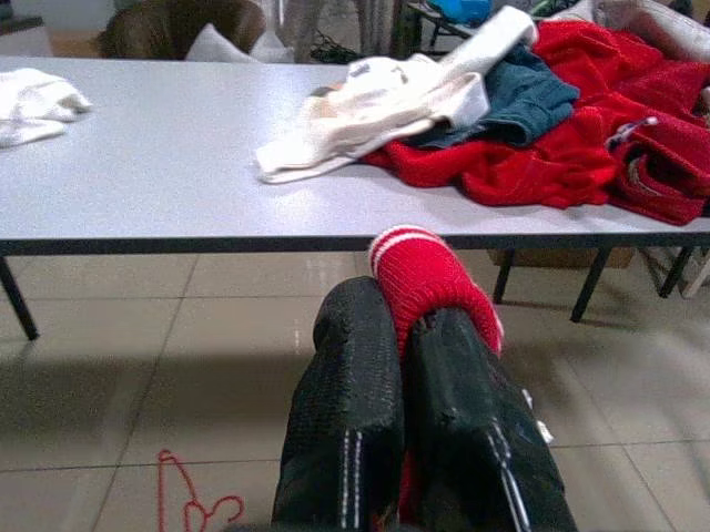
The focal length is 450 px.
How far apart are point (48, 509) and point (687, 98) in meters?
1.15

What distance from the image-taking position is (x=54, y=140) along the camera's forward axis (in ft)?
1.64

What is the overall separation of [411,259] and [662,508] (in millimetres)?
1074

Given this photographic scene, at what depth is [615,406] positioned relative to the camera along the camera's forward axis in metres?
1.05

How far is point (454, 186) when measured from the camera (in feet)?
1.38

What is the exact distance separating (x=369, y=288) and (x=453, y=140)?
372 mm

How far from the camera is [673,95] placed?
1.583 ft

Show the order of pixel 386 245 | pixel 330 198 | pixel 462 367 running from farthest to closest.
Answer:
pixel 330 198
pixel 386 245
pixel 462 367

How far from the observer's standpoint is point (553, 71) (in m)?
0.51

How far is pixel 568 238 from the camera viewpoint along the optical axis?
35.7cm

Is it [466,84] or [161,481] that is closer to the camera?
[466,84]

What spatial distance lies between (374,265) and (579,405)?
44.61 inches

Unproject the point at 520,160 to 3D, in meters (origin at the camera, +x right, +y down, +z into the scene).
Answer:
(0.139, -0.091, 0.388)

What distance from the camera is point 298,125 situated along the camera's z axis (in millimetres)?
477

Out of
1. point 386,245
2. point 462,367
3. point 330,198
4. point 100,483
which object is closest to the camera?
point 462,367

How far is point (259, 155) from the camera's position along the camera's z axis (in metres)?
0.45

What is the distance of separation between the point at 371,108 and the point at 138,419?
0.86m

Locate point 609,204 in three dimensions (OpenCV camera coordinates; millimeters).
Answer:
(225, -55, 405)

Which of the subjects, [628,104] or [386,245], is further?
[628,104]

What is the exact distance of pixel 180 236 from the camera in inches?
13.25

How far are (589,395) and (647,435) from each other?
0.14 meters

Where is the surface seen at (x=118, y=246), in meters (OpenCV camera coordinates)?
(-0.178, -0.014, 0.335)

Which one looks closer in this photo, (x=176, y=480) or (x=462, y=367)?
(x=462, y=367)
